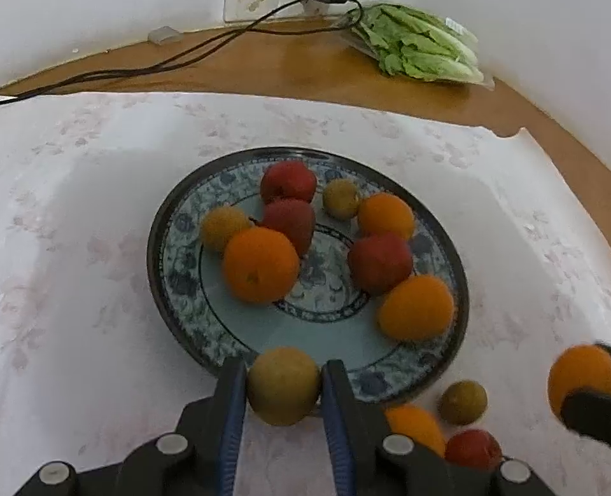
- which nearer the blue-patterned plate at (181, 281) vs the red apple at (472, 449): the red apple
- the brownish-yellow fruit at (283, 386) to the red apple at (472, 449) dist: 98 millimetres
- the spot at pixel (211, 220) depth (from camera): 194 millimetres
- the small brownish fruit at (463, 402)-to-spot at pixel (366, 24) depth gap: 285 millimetres
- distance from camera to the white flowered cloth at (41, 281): 172 millimetres
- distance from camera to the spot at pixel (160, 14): 389 millimetres
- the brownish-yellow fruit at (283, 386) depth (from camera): 108 millimetres
